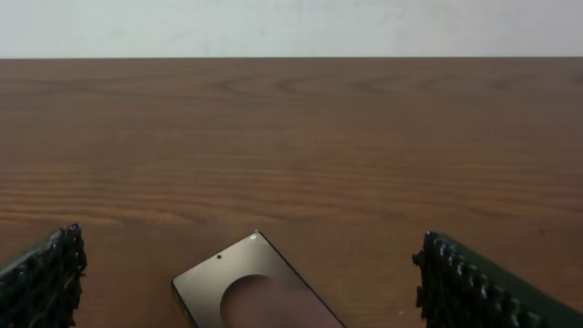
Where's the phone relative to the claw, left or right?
left
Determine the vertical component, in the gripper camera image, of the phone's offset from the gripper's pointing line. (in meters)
0.14m down
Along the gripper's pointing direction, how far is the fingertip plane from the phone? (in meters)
about 0.11m
